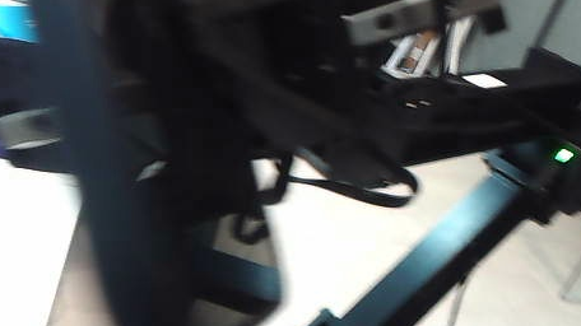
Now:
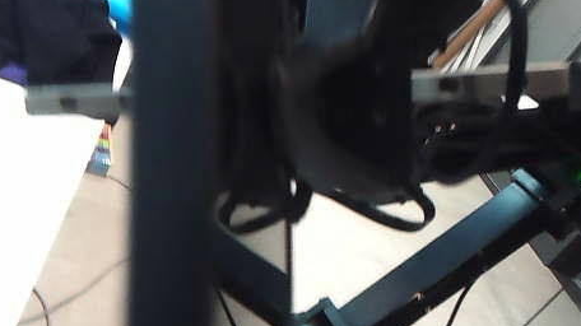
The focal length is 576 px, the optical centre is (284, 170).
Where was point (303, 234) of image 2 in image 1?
[329, 235]
